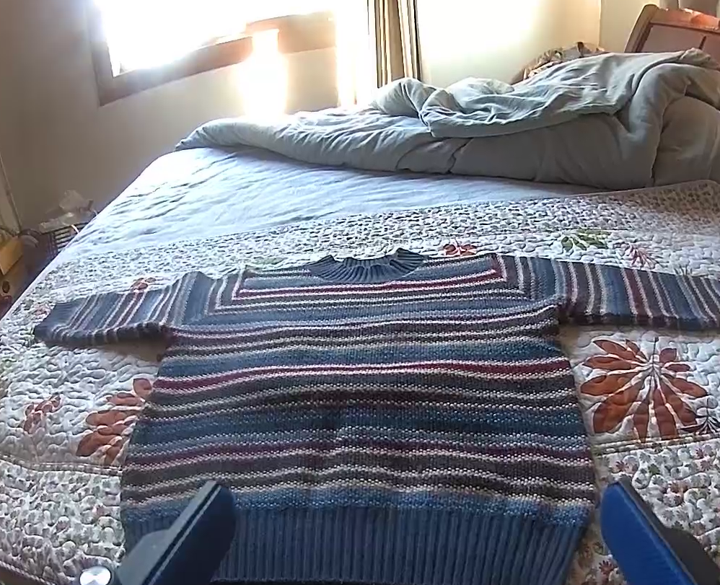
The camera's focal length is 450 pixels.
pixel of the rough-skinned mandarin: no rough-skinned mandarin in this image
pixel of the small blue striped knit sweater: x=358, y=411
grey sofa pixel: not in the image
